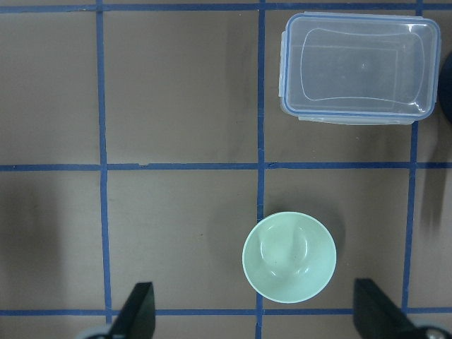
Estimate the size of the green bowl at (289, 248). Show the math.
Physical span ≈ 13.5 cm
Edge pixels: (242, 257), (335, 257)
Span in the image = 335 - 242 = 93 px
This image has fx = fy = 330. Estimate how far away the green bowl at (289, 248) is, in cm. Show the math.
Distance = focal length · physical span / span in the image = 330 · 13.5 / 93 = 47.9 cm
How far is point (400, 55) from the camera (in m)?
0.43
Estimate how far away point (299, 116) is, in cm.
43.8
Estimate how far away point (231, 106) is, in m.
0.51
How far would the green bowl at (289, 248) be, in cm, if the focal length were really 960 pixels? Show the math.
Distance = focal length · physical span / span in the image = 960 · 13.5 / 93 = 139.4 cm
